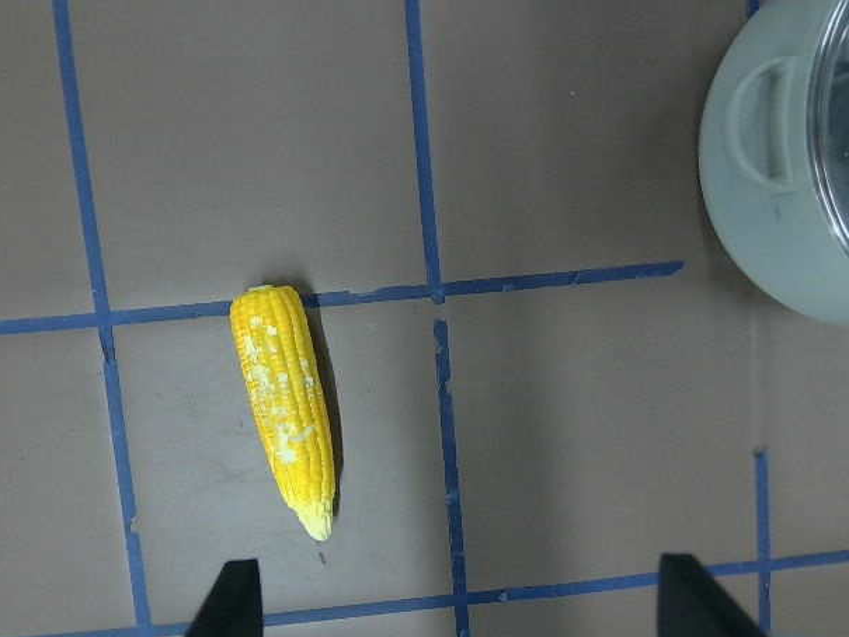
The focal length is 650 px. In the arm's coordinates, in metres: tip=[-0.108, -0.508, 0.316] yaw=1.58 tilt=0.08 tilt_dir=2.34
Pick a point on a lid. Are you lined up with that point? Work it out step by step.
Lid: at (828, 97)
Where the gripper would land: (399, 392)
Error right in the image: about 0.225 m
Error up in the image: about 0.171 m
Image right, in the arm's axes = (cos(yaw), sin(yaw)) = (cos(1.58), sin(1.58)) = (-0.009, 1.000)
Image up, in the arm's axes = (-sin(yaw), cos(yaw)) = (-1.000, -0.009)
Move = error right * image right + error up * image up = 0.225 * (-0.009, 1.000) + 0.171 * (-1.000, -0.009) = (-0.173, 0.223) m
Goal = tip + move = (-0.108, -0.508) + (-0.173, 0.223) = (-0.281, -0.285) m
Distance to move = sqrt((-0.173)^2 + 0.223^2) = 0.282 m
Lined up (within 0.02 m)? 0.282 >= 0.02, so no
